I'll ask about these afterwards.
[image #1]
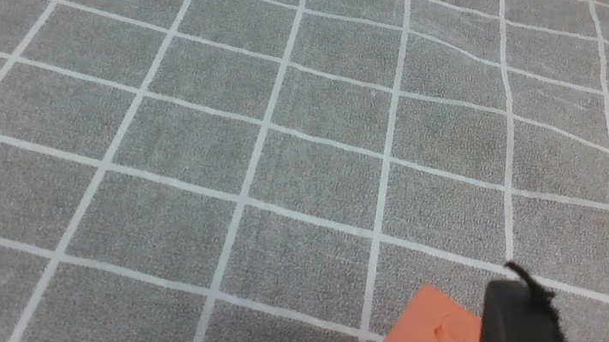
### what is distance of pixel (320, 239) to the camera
25.8cm

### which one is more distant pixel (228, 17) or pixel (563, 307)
pixel (228, 17)

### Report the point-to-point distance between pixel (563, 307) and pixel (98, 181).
16.0cm

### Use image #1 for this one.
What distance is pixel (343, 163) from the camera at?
28.5cm

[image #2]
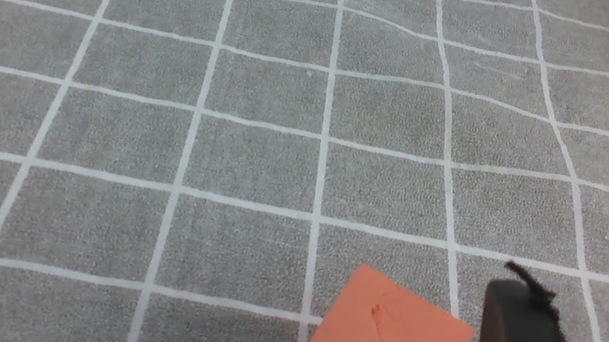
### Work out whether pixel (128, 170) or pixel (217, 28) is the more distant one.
pixel (217, 28)

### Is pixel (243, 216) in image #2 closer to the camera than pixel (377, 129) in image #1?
yes

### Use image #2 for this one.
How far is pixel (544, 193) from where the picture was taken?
29.5cm

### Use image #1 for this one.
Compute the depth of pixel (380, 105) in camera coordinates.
31.2cm

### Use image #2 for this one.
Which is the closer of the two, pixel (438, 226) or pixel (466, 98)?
pixel (438, 226)

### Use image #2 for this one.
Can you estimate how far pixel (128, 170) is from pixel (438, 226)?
10.8cm

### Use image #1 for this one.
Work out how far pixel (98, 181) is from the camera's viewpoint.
25.3cm

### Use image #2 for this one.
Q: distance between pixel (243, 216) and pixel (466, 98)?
12.1cm

